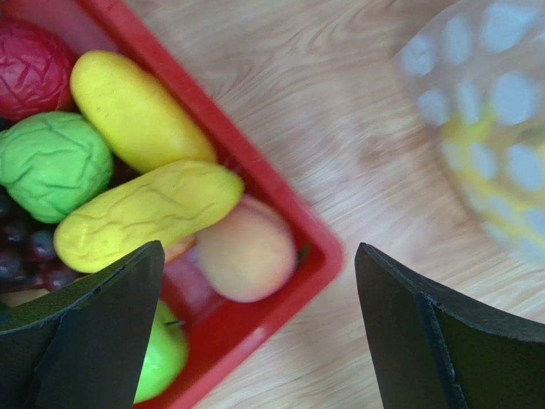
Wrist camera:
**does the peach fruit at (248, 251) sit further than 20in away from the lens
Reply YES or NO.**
NO.

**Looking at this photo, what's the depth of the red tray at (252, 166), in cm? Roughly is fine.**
~24cm.

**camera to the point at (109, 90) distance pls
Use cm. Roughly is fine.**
~22cm.

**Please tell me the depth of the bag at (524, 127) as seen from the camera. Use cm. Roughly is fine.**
~21cm.

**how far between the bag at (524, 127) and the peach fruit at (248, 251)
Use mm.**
~179mm.

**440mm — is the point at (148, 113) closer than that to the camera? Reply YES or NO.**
YES.

